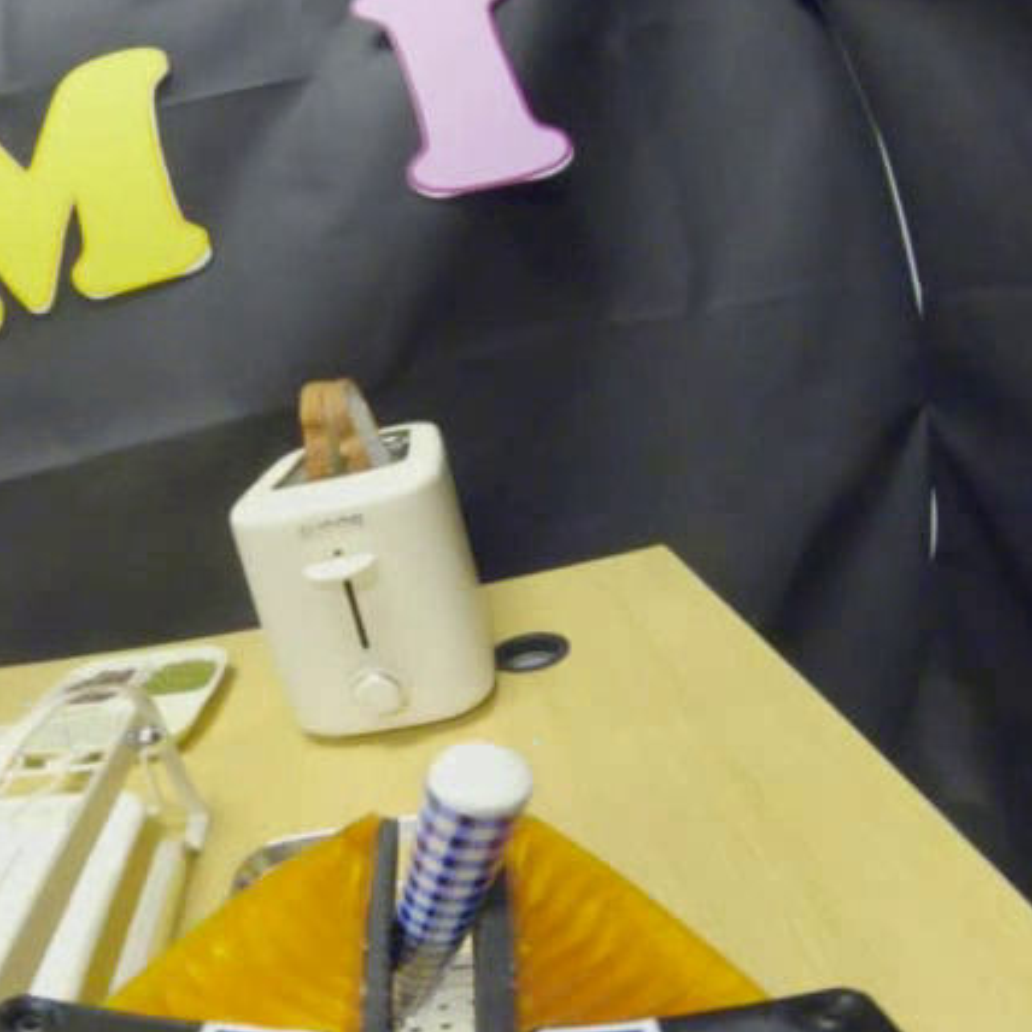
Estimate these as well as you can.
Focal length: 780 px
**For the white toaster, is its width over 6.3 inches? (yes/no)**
No

